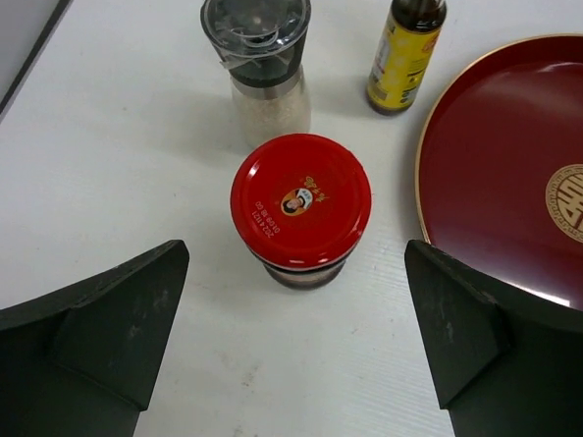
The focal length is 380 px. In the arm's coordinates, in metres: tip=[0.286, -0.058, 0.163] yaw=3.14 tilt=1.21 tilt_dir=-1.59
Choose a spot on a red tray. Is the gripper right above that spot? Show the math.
Red tray: pixel (522, 156)
Going straight down, the gripper lands at: (294, 260)
Gap right in the picture ≈ 0.195 m
Gap up in the picture ≈ 0.113 m
Picture right, in the arm's axes = (cos(yaw), sin(yaw)) = (cos(3.14), sin(3.14)) = (-1.000, 0.002)
Picture up, in the arm's axes = (-sin(yaw), cos(yaw)) = (-0.002, -1.000)
Move = gap right × picture right + gap up × picture up = 0.195 × (-1.000, 0.002) + 0.113 × (-0.002, -1.000) = (-0.195, -0.113) m
Goal = tip + move = (0.286, -0.058) + (-0.195, -0.113) = (0.091, -0.171) m
Length of the move = √((-0.195)² + (-0.113)²) = 0.225 m
Lined up (within 0.02 m)? 0.225 ≥ 0.02, so no
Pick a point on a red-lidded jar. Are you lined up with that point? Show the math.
Red-lidded jar: pixel (299, 191)
Going straight down, the gripper lands at: (294, 260)
Gap right in the picture ≈ 0.002 m
Gap up in the picture ≈ 0.032 m
Picture right, in the arm's axes = (cos(yaw), sin(yaw)) = (cos(3.14), sin(3.14)) = (-1.000, 0.002)
Picture up, in the arm's axes = (-sin(yaw), cos(yaw)) = (-0.002, -1.000)
Move = gap right × picture right + gap up × picture up = 0.002 × (-1.000, 0.002) + 0.032 × (-0.002, -1.000) = (-0.002, -0.032) m
Goal = tip + move = (0.286, -0.058) + (-0.002, -0.032) = (0.284, -0.090) m
Length of the move = √((-0.002)² + (-0.032)²) = 0.032 m
Lined up (within 0.02 m)? 0.032 ≥ 0.02, so no
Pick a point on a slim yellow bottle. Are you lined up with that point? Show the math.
Slim yellow bottle: pixel (417, 14)
Going straight down, the gripper lands at: (294, 260)
Gap right in the picture ≈ 0.077 m
Gap up in the picture ≈ 0.160 m
Picture right, in the arm's axes = (cos(yaw), sin(yaw)) = (cos(3.14), sin(3.14)) = (-1.000, 0.002)
Picture up, in the arm's axes = (-sin(yaw), cos(yaw)) = (-0.002, -1.000)
Move = gap right × picture right + gap up × picture up = 0.077 × (-1.000, 0.002) + 0.160 × (-0.002, -1.000) = (-0.077, -0.160) m
Goal = tip + move = (0.286, -0.058) + (-0.077, -0.160) = (0.209, -0.218) m
Length of the move = √((-0.077)² + (-0.160)²) = 0.178 m
Lined up (within 0.02 m)? 0.178 ≥ 0.02, so no
